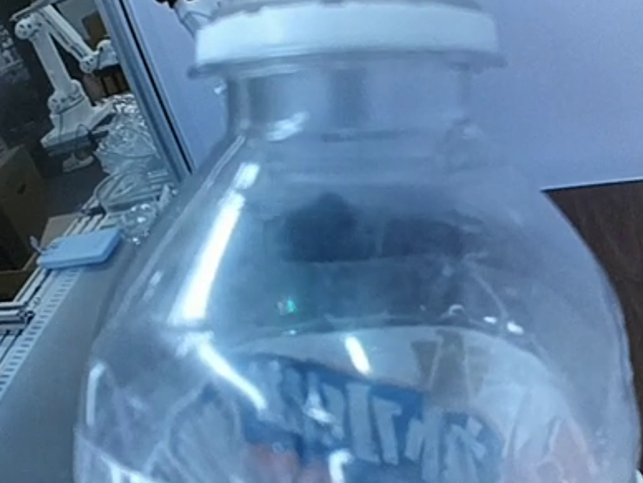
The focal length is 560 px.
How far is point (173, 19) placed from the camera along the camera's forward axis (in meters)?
0.657

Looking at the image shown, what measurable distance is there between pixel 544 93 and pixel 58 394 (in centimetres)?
67.5

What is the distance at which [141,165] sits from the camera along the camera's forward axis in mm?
888

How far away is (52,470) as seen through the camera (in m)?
0.503

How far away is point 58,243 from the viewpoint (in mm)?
873

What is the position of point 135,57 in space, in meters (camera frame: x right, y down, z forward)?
(-0.249, -0.242, 0.692)

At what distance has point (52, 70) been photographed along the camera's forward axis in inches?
47.11

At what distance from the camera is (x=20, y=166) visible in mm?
2534

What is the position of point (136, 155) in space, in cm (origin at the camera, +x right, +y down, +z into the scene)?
(-33.1, -15.3, 96.3)

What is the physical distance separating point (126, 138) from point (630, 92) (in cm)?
83.1

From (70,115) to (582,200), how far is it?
1.165 meters

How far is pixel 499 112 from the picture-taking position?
0.646 meters

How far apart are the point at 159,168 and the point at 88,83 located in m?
0.602

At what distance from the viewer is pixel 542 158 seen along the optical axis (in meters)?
0.668

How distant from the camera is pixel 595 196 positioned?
23.92 inches

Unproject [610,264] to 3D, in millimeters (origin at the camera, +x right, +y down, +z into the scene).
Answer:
(290, 23, 514)
